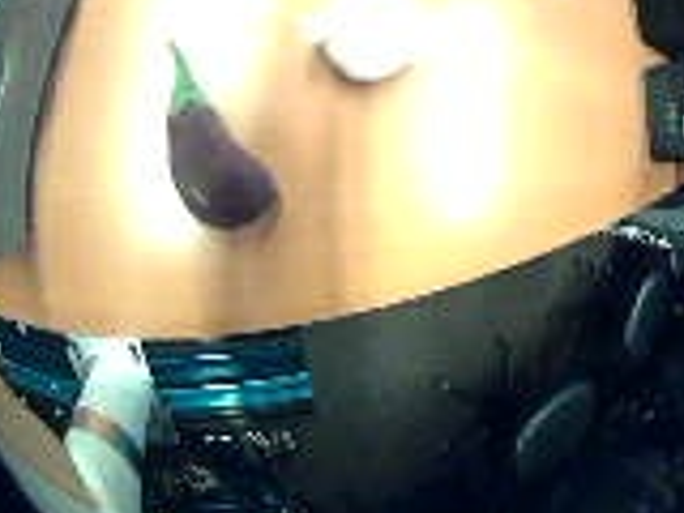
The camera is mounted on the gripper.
Check the photo: how much farther is the surface at 630,49 than the surface at 237,79?
[A] 8.3 centimeters
[B] 61.6 centimeters
[C] 16.2 centimeters
[D] 31.6 centimeters
Answer: C
What distance is the surface at 241,284 from the camera at?
[A] 43.6 centimeters
[B] 26.8 centimeters
Answer: A
What depth does the camera see the surface at 258,224 at?
[A] 158.9 centimeters
[B] 42.1 centimeters
[C] 81.8 centimeters
Answer: B
So is the surface at 412,365 further from the camera than 300 centimeters, would you say?
[A] Yes
[B] No
Answer: B
When you look at this photo, can you tell me which of the two, the surface at 545,57 or the surface at 647,156, is positioned farther away from the camera that took it?
[A] the surface at 545,57
[B] the surface at 647,156
Answer: B
Measure the straight-line distance from the surface at 258,224 to the surface at 647,156.
[A] 207.1 centimeters
[B] 56.0 centimeters
[C] 398.0 centimeters
[D] 107.7 centimeters
Answer: D
Q: distance between the surface at 241,284 and the surface at 630,49?
[A] 58.7 centimeters
[B] 113.8 centimeters
Answer: B
